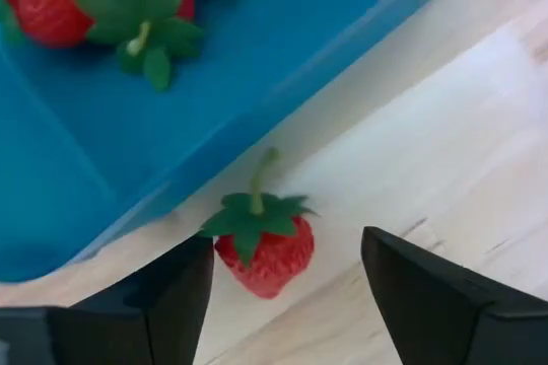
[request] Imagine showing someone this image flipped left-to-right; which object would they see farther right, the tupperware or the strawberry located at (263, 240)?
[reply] the tupperware
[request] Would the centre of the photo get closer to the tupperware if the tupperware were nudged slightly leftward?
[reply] no
